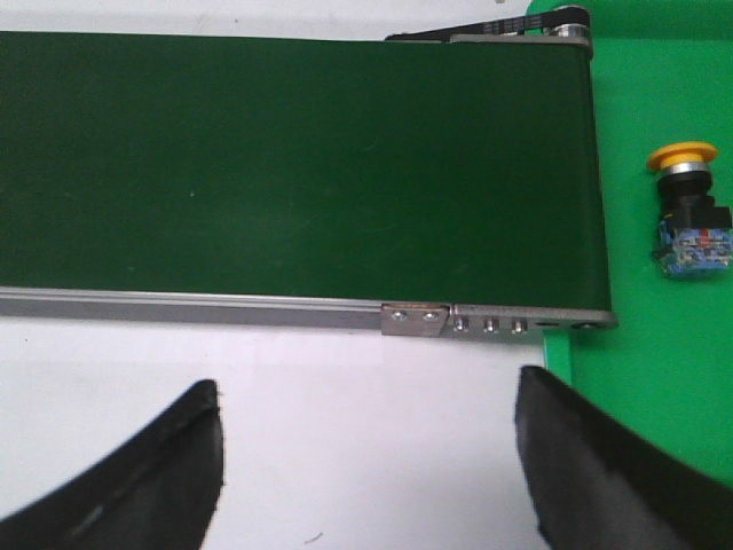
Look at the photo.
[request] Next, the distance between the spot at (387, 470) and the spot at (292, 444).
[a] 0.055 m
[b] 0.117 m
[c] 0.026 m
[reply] [a] 0.055 m
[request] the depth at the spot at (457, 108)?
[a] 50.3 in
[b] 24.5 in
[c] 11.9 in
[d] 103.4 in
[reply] [c] 11.9 in
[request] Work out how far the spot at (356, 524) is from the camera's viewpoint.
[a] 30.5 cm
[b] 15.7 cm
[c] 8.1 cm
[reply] [a] 30.5 cm
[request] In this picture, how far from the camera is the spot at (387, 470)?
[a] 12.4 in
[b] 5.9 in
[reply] [a] 12.4 in
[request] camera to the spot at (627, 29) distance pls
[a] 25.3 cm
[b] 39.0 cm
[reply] [b] 39.0 cm
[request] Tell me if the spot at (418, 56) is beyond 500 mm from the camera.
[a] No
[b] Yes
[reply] [a] No
